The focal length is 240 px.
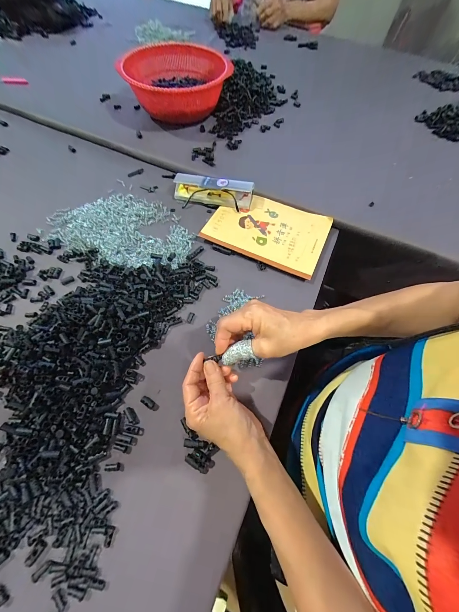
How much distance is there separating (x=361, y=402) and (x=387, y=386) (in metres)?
0.034

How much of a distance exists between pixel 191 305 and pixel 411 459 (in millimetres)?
305

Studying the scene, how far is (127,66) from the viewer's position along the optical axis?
1.788 feet

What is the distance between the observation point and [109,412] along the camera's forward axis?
306 millimetres

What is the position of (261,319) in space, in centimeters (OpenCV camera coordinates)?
(3.6, 1.5, 27.2)

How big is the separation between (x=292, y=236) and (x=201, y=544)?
0.445 m

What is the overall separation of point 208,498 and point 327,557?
0.127 meters

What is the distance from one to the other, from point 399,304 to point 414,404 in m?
0.133

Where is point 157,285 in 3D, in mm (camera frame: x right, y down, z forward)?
(-110, -31, 372)

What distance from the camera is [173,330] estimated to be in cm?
36.4

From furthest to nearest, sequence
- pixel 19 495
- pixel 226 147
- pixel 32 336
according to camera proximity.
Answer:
pixel 226 147 → pixel 32 336 → pixel 19 495

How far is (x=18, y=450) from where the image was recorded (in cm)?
27.9

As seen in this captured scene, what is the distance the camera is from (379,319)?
0.980 feet

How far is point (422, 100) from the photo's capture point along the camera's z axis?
0.756 meters

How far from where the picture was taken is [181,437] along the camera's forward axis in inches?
11.82

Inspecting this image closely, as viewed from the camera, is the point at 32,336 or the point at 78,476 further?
the point at 32,336

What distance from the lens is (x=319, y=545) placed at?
0.217 meters

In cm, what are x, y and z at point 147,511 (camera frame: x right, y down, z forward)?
(-9.1, 23.0, 27.1)

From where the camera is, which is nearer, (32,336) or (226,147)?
(32,336)

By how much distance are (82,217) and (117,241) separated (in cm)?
8.9

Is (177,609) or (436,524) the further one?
(177,609)

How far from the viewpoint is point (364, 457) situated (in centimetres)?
23.0

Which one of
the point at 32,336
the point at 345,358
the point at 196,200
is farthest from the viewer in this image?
the point at 196,200
